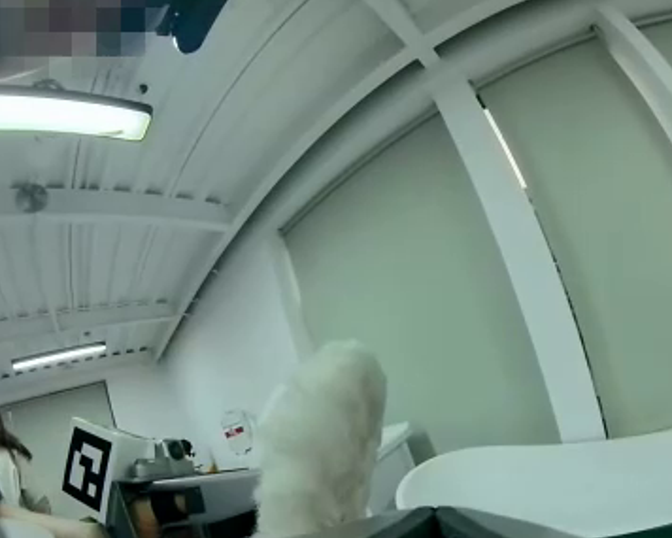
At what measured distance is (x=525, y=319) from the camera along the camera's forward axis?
0.999 m

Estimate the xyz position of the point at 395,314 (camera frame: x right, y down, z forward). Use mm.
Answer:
(331, 252, 1622)

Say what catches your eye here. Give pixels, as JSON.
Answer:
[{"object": "duster", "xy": [318, 435]}]

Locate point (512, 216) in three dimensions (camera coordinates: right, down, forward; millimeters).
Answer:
(734, -274, 1119)

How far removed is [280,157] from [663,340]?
7.744 feet

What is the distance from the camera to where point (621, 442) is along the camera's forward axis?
572mm

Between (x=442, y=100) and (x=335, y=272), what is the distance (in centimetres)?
120.5

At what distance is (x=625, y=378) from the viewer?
73.6cm

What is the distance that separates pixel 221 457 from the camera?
2.921 m

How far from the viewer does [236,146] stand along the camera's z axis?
2.013 m

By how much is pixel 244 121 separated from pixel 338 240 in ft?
3.119

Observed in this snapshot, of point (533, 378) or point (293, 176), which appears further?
point (293, 176)

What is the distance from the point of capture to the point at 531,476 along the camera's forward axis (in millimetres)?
780

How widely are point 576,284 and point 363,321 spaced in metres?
1.228

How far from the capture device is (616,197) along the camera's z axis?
0.903 meters

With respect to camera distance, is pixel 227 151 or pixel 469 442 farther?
pixel 227 151

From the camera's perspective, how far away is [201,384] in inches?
127.84

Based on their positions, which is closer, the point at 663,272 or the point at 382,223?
the point at 663,272
